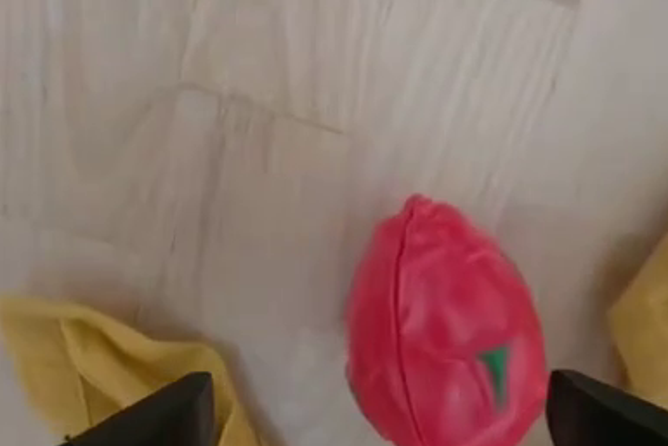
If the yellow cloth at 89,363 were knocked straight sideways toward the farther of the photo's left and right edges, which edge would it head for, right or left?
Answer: Right
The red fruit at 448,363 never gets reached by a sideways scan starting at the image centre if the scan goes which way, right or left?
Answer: Left
